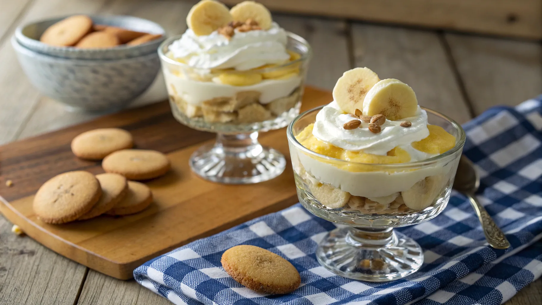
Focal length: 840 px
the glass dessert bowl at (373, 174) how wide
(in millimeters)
Somewhere near 93 millimeters.

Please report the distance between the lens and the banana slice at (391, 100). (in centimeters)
The camera is 49.2 centimeters from the banana slice at (391, 100).

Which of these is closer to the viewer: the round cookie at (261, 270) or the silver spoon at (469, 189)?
The round cookie is nearer.

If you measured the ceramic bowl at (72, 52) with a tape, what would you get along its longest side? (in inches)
Approximately 5.0 inches.

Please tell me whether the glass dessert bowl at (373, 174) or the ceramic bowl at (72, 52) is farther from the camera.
That would be the ceramic bowl.

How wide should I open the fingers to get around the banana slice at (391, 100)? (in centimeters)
My estimate is 3.1 centimeters.

